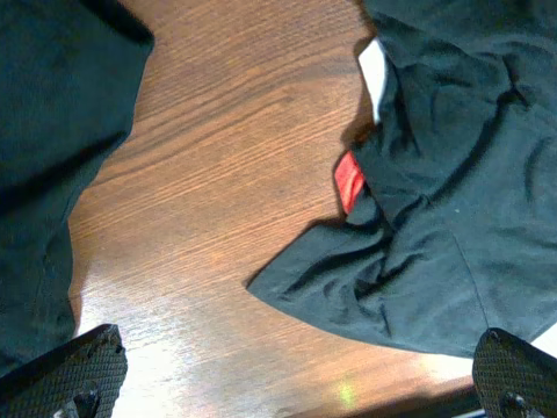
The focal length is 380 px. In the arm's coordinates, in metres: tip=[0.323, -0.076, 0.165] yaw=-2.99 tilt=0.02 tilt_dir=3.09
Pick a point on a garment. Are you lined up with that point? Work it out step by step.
Garment: pixel (515, 155)
Where the gripper would land: (296, 151)
Offset right in the image ≈ 0.132 m
Offset up in the image ≈ 0.007 m
Image right, in the arm's axes = (cos(yaw), sin(yaw)) = (cos(-2.99), sin(-2.99)) = (-0.989, -0.151)
Image up, in the arm's axes = (-sin(yaw), cos(yaw)) = (0.151, -0.989)
Move = offset right × image right + offset up × image up = 0.132 × (-0.989, -0.151) + 0.007 × (0.151, -0.989) = (-0.129, -0.027) m
New position = tip + move = (0.323, -0.076) + (-0.129, -0.027) = (0.194, -0.103) m
Length of the move = √((-0.129)² + (-0.027)²) = 0.132 m
Lined up (within 0.02 m)? 0.132 ≥ 0.02, so no
